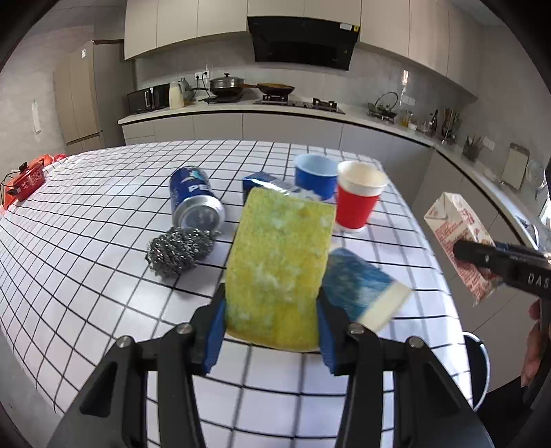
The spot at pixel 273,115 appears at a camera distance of 140.6 cm.
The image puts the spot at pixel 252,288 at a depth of 10.4 cm.
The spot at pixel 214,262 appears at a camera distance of 22.8 cm.
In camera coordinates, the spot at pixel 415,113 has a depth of 151.8 cm.
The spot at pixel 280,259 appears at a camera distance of 11.4 cm.
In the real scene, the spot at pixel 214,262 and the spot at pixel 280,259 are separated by 13.4 cm, point to point.
